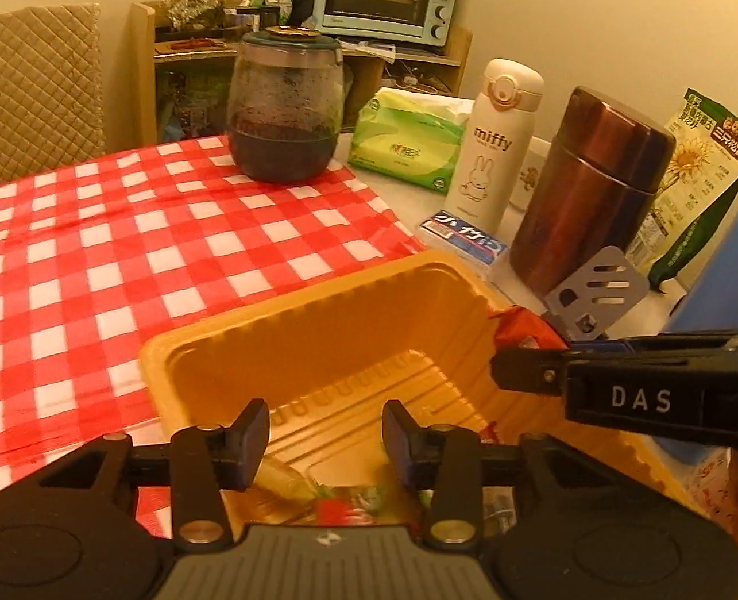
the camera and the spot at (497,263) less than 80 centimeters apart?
Yes
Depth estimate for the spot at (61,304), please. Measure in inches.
~10.6 inches
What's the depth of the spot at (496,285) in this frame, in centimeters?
~39.9 centimeters
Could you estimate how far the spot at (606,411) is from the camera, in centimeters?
~11.3 centimeters
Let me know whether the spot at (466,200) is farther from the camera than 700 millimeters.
No
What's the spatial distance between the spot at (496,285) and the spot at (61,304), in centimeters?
~38.1 centimeters
